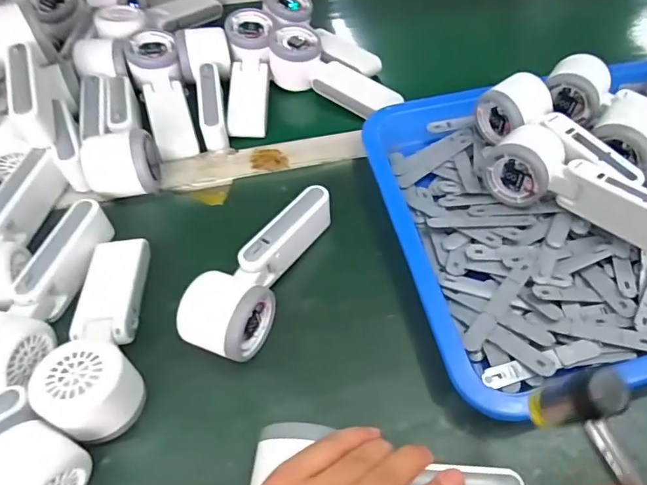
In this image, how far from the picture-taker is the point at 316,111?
602 millimetres

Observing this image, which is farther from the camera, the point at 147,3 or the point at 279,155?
the point at 147,3

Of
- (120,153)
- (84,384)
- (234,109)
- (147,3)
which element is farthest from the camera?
(147,3)

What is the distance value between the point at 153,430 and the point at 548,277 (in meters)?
0.33

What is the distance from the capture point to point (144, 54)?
55.9cm

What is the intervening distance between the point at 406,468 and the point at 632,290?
0.24 m

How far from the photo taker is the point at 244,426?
357 millimetres

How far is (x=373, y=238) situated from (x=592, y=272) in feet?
0.63

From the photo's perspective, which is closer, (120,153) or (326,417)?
(326,417)

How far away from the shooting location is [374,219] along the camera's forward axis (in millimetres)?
459

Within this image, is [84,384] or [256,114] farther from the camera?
[256,114]

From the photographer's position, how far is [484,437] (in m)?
0.33

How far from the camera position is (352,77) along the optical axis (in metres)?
0.56

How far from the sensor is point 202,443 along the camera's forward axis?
0.35 metres

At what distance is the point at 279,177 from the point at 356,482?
0.32 meters

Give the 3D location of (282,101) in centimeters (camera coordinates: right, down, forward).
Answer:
(-4.8, -17.2, 60.2)

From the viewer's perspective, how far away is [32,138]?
468 mm

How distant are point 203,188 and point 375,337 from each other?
9.06 inches

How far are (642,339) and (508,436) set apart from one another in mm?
125

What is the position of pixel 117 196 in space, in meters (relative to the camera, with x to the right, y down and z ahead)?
(-0.192, -0.043, 0.478)

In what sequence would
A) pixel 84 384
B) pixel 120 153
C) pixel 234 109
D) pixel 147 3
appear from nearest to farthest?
pixel 84 384
pixel 120 153
pixel 234 109
pixel 147 3

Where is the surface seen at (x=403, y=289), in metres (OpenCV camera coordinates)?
(0.071, 0.041, 0.412)

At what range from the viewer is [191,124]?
531mm
